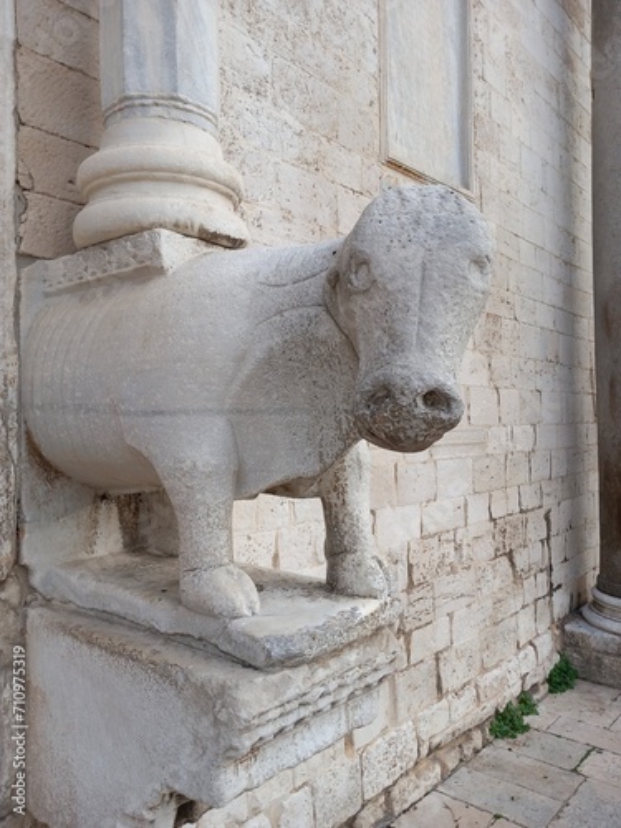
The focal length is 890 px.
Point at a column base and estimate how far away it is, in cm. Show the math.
Pixel: (159, 184)
Edges: (78, 179), (240, 191)
Apparent size = sqrt((240 - 78)**2 + (191 - 179)**2) = 162 px
Actual size ~ 35.7 cm
Distance = focal length * actual size / apparent size = 890 * 35.7 / 162 = 196.1 cm
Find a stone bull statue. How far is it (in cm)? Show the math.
Pixel: (267, 381)
Edges: (58, 467), (486, 285)
Apparent size = sqrt((486 - 58)**2 + (467 - 285)**2) = 465 px
Actual size ~ 88.4 cm
Distance = focal length * actual size / apparent size = 890 * 88.4 / 465 = 169.2 cm
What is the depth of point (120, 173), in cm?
194.9
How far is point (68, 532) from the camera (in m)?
2.093
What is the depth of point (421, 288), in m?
1.493
